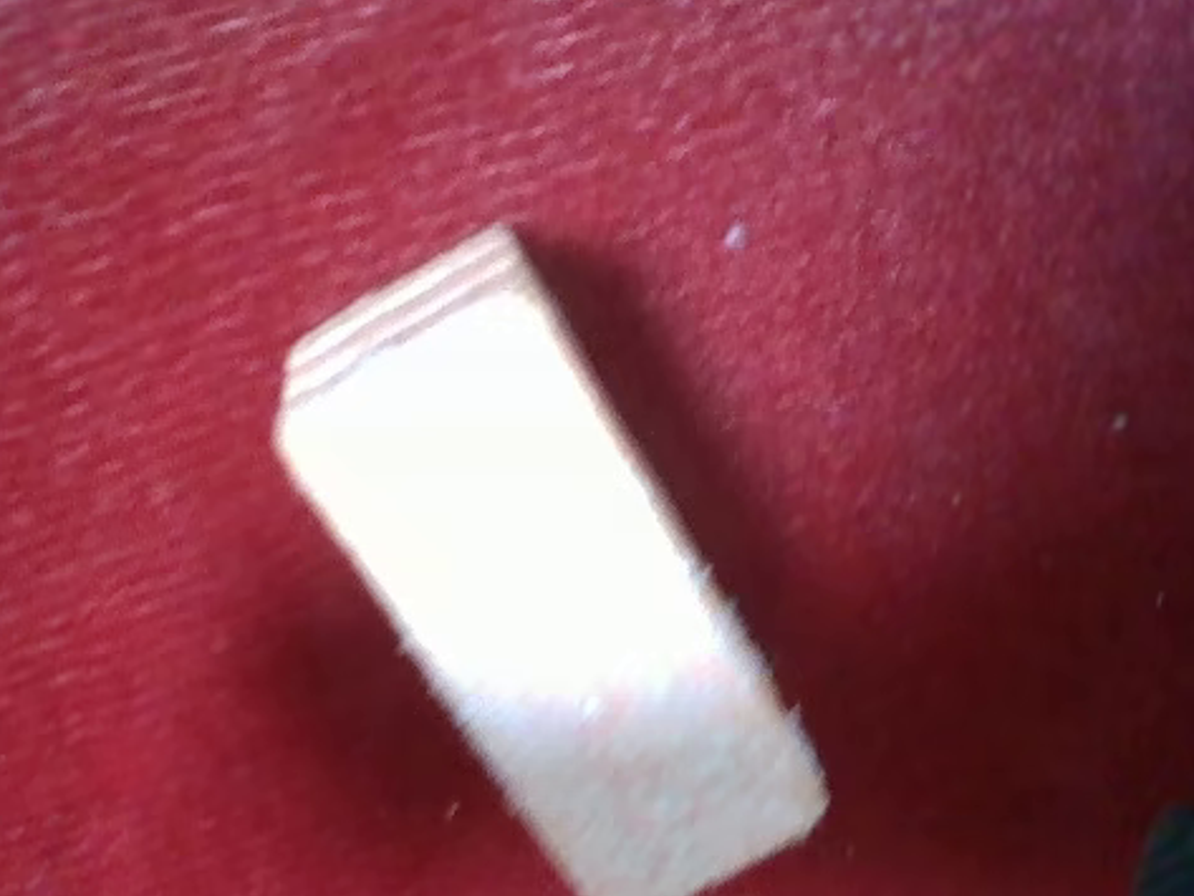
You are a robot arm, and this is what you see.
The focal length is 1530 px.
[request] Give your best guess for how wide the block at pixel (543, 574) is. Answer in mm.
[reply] 28 mm
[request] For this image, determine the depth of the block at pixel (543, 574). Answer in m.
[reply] 0.143 m
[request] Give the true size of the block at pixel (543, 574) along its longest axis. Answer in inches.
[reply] 2.7 in
